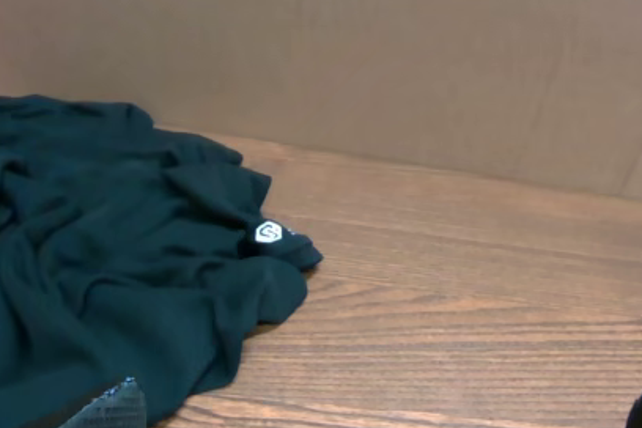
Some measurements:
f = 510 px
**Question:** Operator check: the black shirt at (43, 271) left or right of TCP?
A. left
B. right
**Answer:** A

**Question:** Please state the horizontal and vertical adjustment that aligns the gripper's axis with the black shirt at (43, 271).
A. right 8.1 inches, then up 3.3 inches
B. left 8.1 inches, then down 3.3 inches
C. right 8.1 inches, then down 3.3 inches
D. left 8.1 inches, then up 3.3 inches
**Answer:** B

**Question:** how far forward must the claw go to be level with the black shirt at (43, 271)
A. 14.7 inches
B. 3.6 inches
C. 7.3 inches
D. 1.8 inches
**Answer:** C

